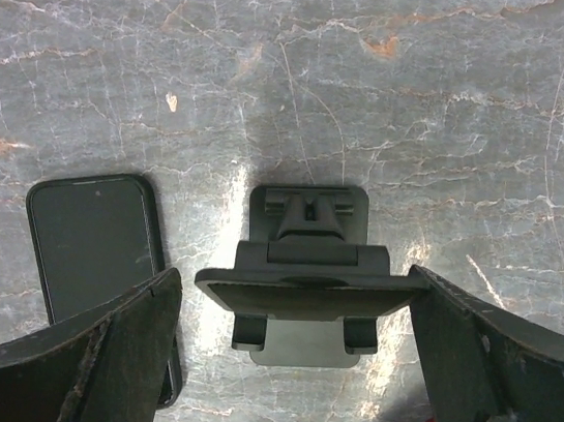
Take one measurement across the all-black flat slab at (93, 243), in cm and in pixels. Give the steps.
Real size ≈ 7.8 cm
Endpoints: (34, 254), (160, 232)
Size in the image = √((160 - 34)² + (254 - 232)²) = 128 px
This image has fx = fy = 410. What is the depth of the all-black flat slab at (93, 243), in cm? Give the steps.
Distance from the camera = focal length · real size / size in the image = 410 · 7.8 / 128 = 25.0 cm
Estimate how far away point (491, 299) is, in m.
0.255
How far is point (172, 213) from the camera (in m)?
0.250
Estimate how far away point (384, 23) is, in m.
0.228
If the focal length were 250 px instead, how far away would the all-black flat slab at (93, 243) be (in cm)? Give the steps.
Distance from the camera = focal length · real size / size in the image = 250 · 7.8 / 128 = 15.2 cm
